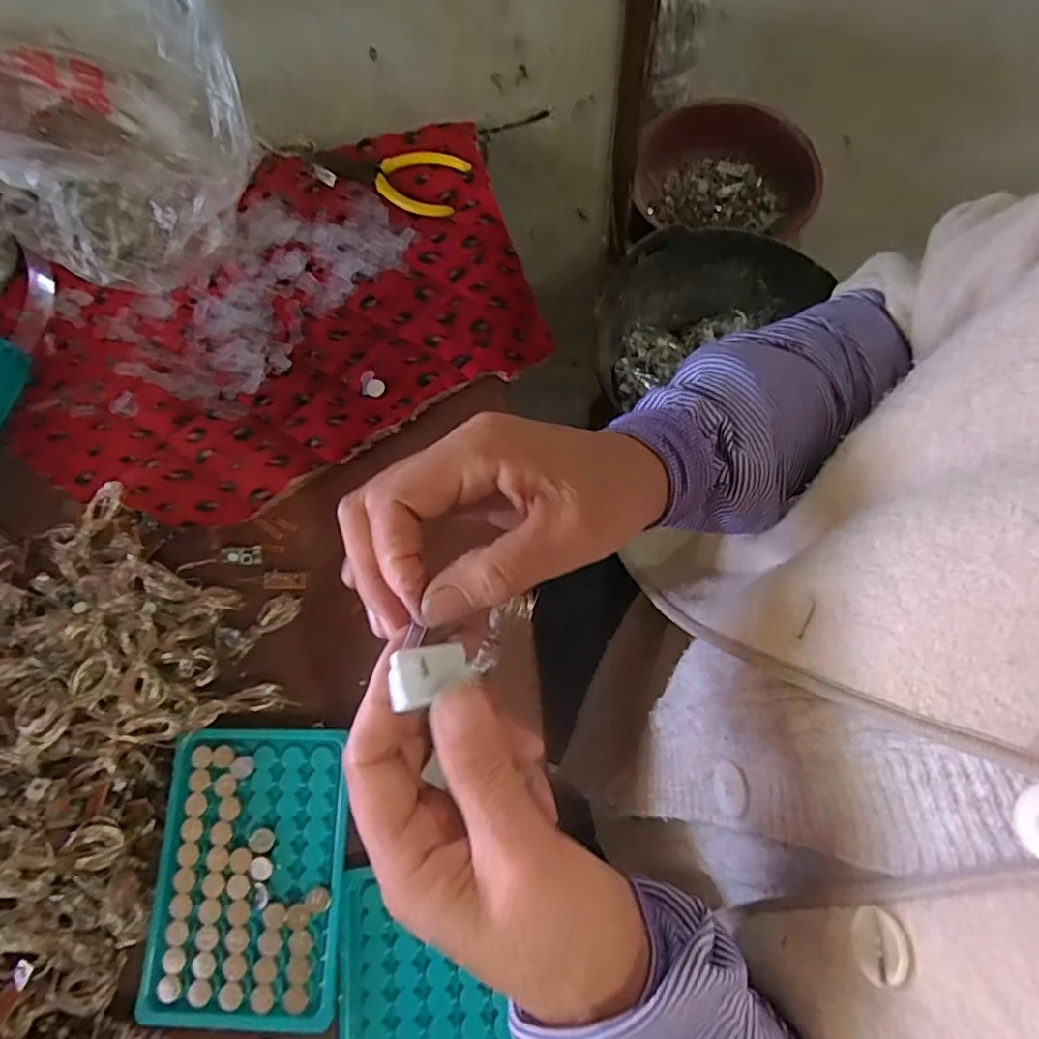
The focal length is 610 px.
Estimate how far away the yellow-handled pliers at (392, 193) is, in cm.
43.8
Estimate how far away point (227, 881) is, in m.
0.30
